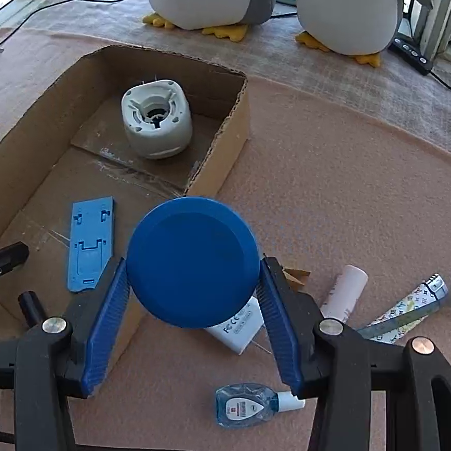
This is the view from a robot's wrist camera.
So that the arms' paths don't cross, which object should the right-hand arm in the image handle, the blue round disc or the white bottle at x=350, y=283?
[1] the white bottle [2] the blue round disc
1
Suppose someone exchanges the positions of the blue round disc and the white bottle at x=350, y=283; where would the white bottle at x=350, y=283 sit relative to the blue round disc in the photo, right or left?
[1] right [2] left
2
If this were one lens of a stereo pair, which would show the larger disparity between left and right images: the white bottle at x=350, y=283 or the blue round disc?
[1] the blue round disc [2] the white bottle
1
